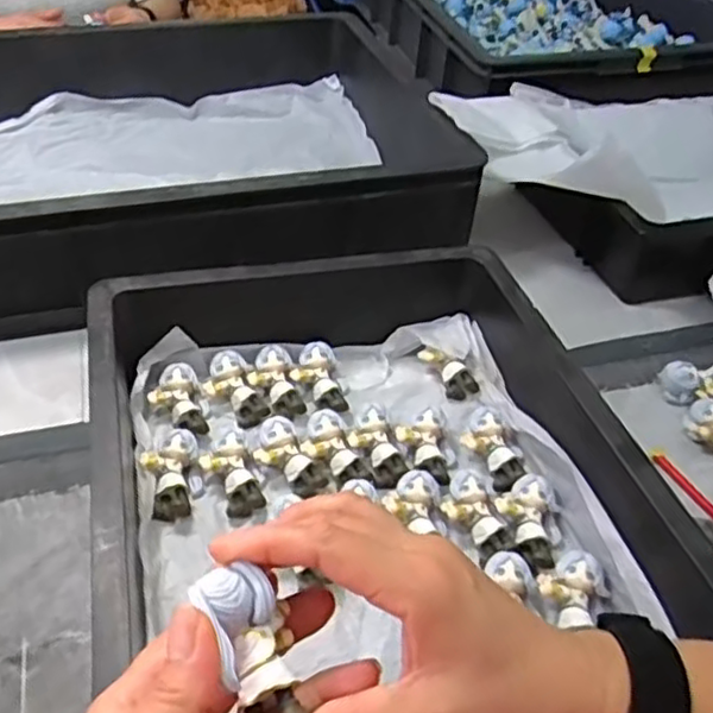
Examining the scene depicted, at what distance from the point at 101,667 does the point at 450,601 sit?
158 millimetres

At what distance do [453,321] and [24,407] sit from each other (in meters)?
0.342

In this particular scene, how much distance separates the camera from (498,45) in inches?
37.53

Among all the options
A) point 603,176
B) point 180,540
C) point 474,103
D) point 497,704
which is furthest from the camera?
point 474,103

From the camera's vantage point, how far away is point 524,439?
0.543 m

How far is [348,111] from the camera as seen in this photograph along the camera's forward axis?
2.897 feet

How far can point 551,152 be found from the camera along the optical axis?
0.721m

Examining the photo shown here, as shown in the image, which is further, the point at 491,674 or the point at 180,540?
the point at 180,540

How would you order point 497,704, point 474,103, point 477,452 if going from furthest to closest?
point 474,103
point 477,452
point 497,704

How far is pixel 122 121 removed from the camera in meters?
0.843

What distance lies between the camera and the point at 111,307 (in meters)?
0.497

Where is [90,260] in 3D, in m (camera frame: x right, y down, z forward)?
(-0.213, -0.077, 0.583)

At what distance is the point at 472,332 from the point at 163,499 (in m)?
0.273

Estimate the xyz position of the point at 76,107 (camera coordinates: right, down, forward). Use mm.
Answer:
(-324, -288, 833)

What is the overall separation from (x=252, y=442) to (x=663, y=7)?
84.6cm

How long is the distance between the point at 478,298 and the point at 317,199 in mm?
157

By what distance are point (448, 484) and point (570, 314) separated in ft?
0.860

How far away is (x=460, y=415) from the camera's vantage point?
57.2cm

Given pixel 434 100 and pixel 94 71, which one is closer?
pixel 434 100

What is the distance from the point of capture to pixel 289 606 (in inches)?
11.53

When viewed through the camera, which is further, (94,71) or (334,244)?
(94,71)

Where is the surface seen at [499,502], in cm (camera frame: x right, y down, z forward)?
(9.5, 9.6, 50.6)

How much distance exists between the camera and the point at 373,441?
1.735 ft
